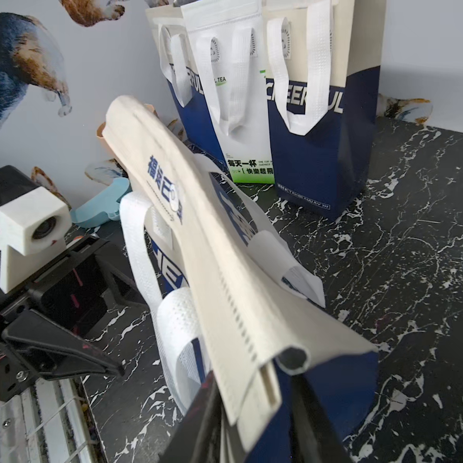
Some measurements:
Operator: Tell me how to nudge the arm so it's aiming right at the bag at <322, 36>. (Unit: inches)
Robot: Right 2.5 inches and up 5.4 inches.
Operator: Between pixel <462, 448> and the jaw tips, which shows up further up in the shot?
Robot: The jaw tips.
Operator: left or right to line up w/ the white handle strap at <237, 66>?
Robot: Left.
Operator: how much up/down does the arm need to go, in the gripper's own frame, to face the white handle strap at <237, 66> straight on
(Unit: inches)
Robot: Up 4.8 inches.
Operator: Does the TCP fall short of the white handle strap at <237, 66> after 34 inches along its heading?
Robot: No.
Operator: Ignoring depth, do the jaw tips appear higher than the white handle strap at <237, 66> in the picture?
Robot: No.
